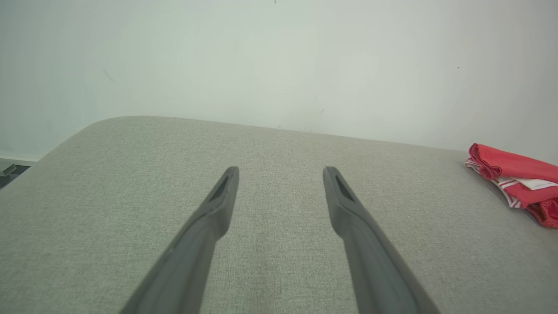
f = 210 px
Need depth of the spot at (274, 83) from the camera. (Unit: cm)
57.8 cm
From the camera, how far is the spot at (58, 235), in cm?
18.9 cm
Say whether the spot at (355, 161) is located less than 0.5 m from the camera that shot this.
yes
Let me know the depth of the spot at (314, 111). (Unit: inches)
24.8 in
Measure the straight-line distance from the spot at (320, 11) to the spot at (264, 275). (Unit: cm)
55.6 cm
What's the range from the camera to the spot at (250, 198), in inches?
10.0 in
